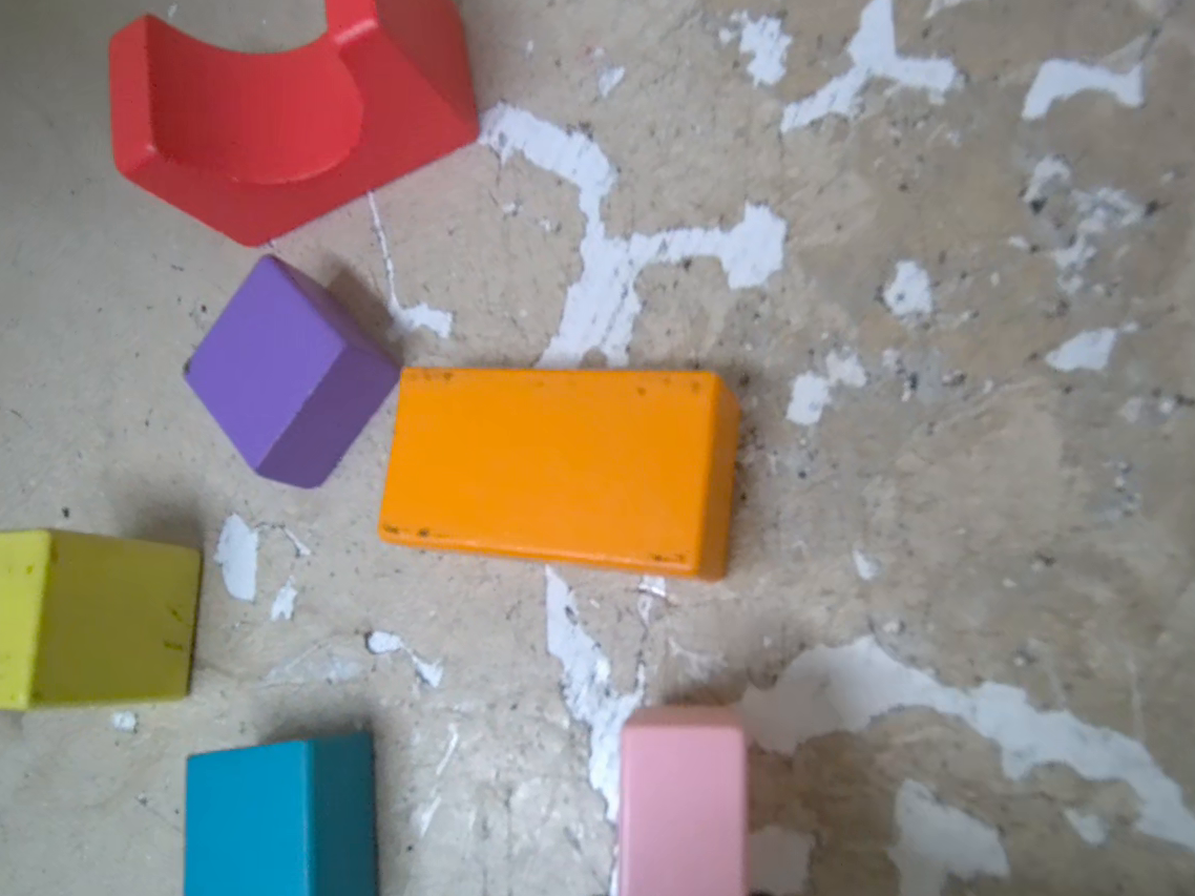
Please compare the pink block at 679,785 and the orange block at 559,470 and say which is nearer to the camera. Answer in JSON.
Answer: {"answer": "pink block"}
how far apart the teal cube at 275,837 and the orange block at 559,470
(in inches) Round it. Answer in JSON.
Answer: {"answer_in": 3}
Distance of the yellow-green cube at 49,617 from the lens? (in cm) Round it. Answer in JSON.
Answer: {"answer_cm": 13}
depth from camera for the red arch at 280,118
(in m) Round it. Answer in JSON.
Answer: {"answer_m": 0.14}
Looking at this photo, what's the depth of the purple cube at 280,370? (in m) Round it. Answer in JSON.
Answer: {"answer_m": 0.13}
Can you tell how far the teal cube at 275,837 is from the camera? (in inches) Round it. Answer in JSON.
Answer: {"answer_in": 5}
